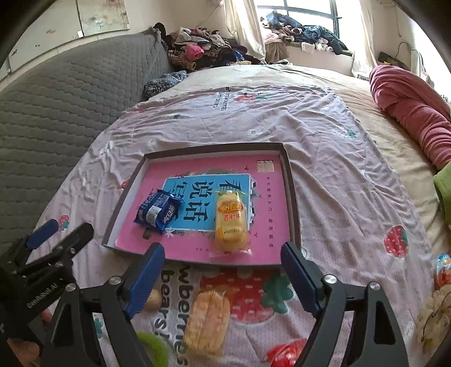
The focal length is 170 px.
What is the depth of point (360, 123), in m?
0.355
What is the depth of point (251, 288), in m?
0.191
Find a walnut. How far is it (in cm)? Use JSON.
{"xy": [153, 299], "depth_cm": 18.5}
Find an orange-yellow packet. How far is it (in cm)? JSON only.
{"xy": [207, 321], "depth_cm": 15.0}
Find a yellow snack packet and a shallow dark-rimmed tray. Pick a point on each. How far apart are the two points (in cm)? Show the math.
Yellow snack packet: pixel (229, 223), depth ≈ 22.1 cm
Shallow dark-rimmed tray: pixel (290, 180), depth ≈ 25.4 cm
Difference across the image ≈ 11.2 cm
Depth difference = 25.4 − 22.1 = 3.3 cm
Total distance = √(difference across the image² + depth difference²) = √(11.2² + 3.3²) = 11.7 cm
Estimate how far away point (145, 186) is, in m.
0.335
